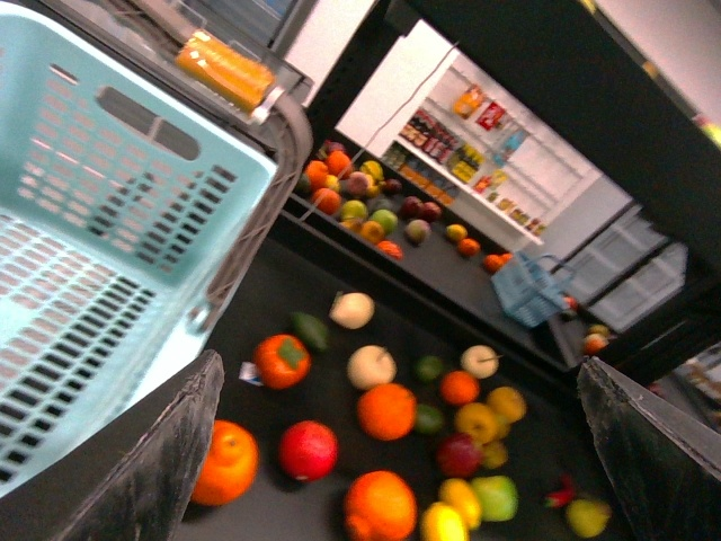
Nearer to camera: the surface at (687,347), or the teal basket at (100,225)?
Answer:
the teal basket at (100,225)
please estimate depth for the surface at (670,416)
Use mm.
Answer:
78 millimeters
Which of the surface at (406,413) and the surface at (188,241) is at the front, depth-wise?
Answer:
the surface at (188,241)
Could you estimate how far the surface at (177,414) is from the camera in mm?
Answer:
80 millimeters
How far does the surface at (83,134) lie from the point of view of this shot in mm?
Answer:
455 millimeters
